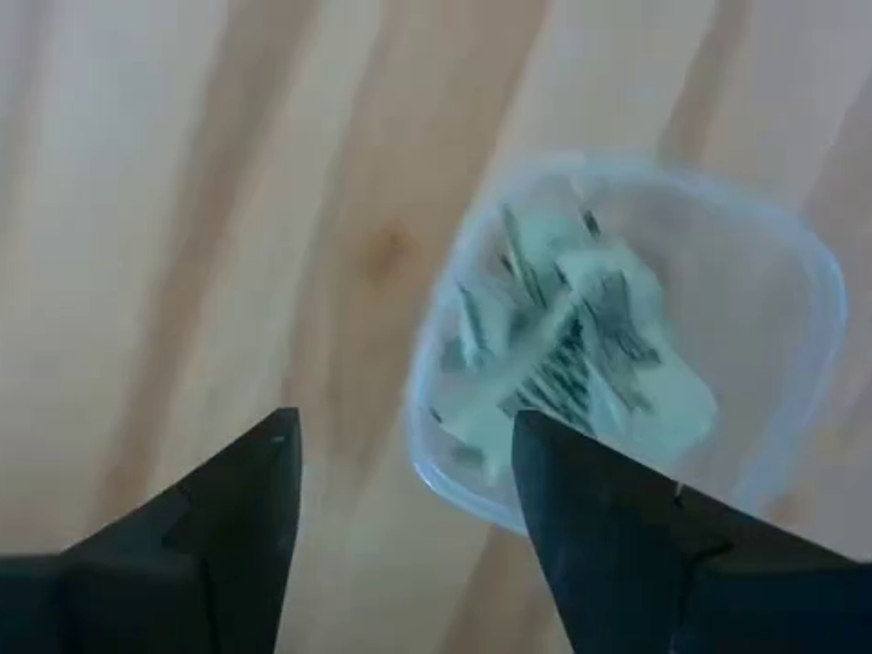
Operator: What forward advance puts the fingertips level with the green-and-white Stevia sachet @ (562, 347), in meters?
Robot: 0.06
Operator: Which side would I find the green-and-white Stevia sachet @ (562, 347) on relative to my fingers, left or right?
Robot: right
